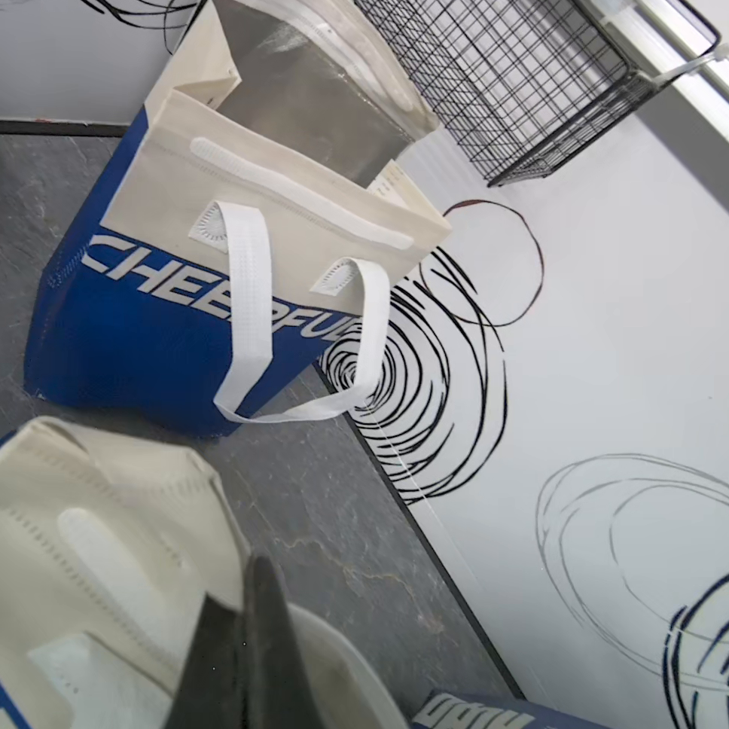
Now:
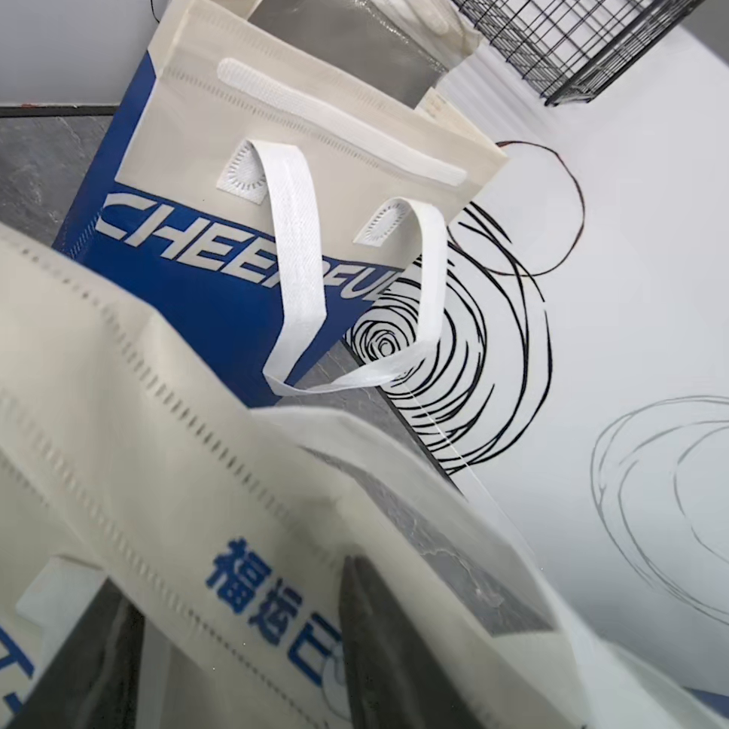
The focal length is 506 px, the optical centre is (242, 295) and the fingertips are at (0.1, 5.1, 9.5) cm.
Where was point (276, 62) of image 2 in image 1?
[240, 143]
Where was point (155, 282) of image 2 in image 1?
[131, 312]
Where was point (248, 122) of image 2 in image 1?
[217, 186]
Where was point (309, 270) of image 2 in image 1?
[259, 318]
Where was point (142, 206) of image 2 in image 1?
[123, 247]
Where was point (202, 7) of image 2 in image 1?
[177, 98]
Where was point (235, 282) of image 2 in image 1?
[203, 316]
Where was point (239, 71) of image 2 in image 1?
[209, 147]
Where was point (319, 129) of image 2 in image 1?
[279, 196]
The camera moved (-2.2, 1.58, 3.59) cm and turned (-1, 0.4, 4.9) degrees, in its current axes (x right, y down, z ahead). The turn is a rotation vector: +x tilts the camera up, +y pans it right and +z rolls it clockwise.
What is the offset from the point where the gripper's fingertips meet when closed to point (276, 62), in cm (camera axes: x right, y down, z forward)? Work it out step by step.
Same point in image 1: (240, 143)
Lens distortion: small
Corrected for the turn = (240, 143) rotated by (1, -0.4, -4.9) degrees = (223, 134)
Disparity in y = 134 - 62 = 72 px
Pixels from centre = 134 - 295 = -161 px
Depth = (focal length × move down - pixels from centre × move ahead) / disparity = (506 × 1.58 - (-161) × 3.59) / 72 = (799.48 - (-577.99)) / 72 = 1377.47 / 72 = 19.1 cm
Right of the camera ≈ 1.3 cm
Down from the camera ≈ -8.2 cm
Offset = (right, down, depth) - fingertips = (1.3, -8.2, 19.1) - (0.1, 5.1, 9.5) = (1.2, -13.3, 9.6) cm
Between the fingers? no
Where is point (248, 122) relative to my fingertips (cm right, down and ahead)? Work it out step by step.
Same point in image 1: (217, 186)
Lens distortion: small
Corrected for the turn = (217, 186) rotated by (1, -0.4, -4.9) degrees = (204, 179)
Disparity in y = 179 - 122 = 57 px
Pixels from centre = 179 - 295 = -116 px
Depth = (focal length × move down - pixels from centre × move ahead) / disparity = (506 × 1.58 - (-116) × 3.59) / 57 = (799.48 - (-416.44)) / 57 = 1215.92 / 57 = 21.3 cm
Right of the camera ≈ 0.3 cm
Down from the camera ≈ -6.8 cm
Offset = (right, down, depth) - fingertips = (0.3, -6.8, 21.3) - (0.1, 5.1, 9.5) = (0.2, -11.9, 11.8) cm
Between the fingers? no
